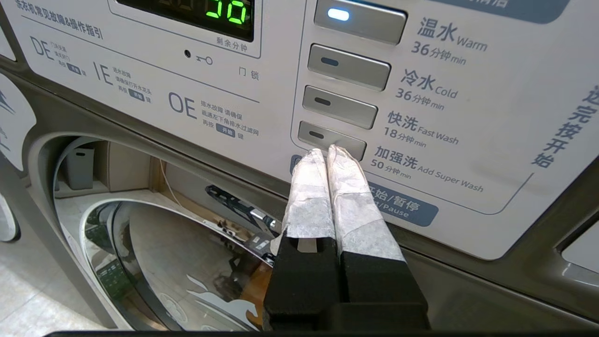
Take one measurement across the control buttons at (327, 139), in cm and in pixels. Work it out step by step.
True span ≈ 2.9 cm
Opposite edges: (298, 130), (364, 152)
Span in pixels = √((364 − 298)² + (152 − 130)²) = 70 px
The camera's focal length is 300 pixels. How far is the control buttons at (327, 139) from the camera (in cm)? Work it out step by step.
Distance from the camera = focal length × true span ÷ span in pixels = 300 × 2.9 ÷ 70 = 12.4 cm
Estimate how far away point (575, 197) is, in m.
0.103
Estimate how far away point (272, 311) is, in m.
0.065
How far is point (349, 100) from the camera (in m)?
0.113
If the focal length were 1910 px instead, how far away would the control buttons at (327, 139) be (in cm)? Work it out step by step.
Distance from the camera = focal length × true span ÷ span in pixels = 1910 × 2.9 ÷ 70 = 79.1 cm
